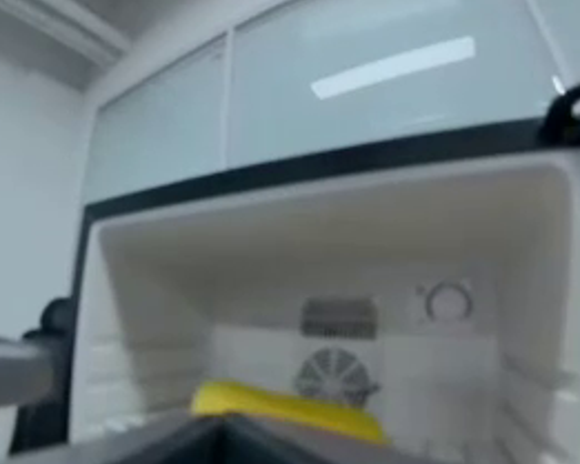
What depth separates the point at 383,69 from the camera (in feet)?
3.13

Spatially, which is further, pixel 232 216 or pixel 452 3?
pixel 452 3

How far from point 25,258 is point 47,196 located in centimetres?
39.4

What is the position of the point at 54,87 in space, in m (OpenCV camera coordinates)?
(-1.442, -0.957, 1.710)

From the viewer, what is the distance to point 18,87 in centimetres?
149.4

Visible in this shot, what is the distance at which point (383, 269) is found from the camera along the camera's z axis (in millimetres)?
376

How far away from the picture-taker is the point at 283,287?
41.5 centimetres

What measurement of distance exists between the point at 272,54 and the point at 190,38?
0.56 m

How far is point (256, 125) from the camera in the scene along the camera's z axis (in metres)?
1.12

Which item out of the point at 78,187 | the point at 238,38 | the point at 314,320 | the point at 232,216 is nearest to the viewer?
the point at 232,216

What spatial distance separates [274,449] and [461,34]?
3.659ft

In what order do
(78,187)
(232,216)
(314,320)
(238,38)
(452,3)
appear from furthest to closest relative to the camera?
1. (78,187)
2. (238,38)
3. (452,3)
4. (314,320)
5. (232,216)

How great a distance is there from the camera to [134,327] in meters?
0.31

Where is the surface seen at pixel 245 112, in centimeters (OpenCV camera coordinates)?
(-14.9, -43.0, 116.4)

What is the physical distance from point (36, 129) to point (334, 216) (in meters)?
2.09

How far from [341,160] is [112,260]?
234mm

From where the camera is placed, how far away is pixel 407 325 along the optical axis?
351 mm

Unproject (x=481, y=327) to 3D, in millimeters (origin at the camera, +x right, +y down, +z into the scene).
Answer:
(196, 92, 322)

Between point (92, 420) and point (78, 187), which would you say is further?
point (78, 187)

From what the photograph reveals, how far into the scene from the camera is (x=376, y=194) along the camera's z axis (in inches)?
7.90

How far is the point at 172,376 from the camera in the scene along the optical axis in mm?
355

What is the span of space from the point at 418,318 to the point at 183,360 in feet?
0.91
